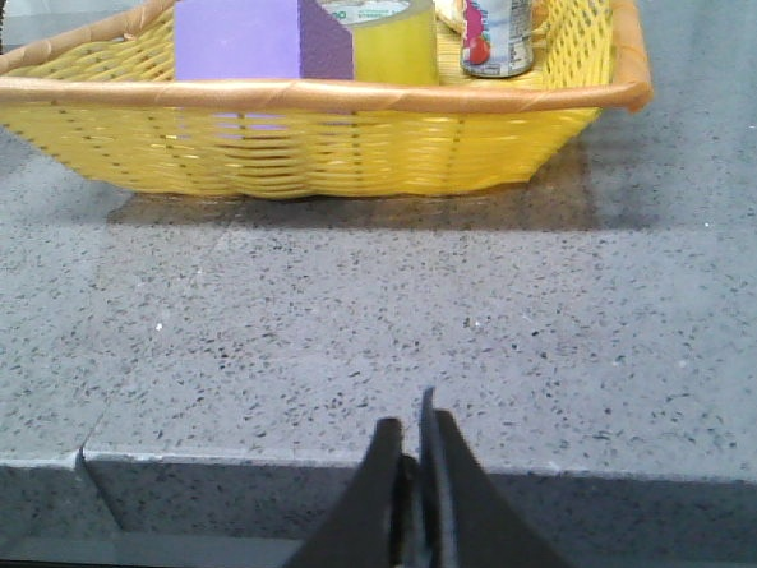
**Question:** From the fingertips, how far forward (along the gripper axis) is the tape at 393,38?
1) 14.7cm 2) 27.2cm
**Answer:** 2)

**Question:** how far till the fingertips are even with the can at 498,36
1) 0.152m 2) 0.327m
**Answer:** 2)

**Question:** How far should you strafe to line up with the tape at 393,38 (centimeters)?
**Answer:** left: 1.1cm

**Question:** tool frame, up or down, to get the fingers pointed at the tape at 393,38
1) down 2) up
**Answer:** 2)

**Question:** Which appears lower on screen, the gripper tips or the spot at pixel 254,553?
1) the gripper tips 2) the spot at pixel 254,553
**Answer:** 2)

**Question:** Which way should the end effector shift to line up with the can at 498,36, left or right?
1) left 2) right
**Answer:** 2)

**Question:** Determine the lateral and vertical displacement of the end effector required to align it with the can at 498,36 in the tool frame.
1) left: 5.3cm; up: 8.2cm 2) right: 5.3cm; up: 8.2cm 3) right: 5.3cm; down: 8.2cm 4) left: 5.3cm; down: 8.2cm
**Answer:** 2)

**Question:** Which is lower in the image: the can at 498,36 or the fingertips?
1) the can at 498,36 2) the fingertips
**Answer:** 2)

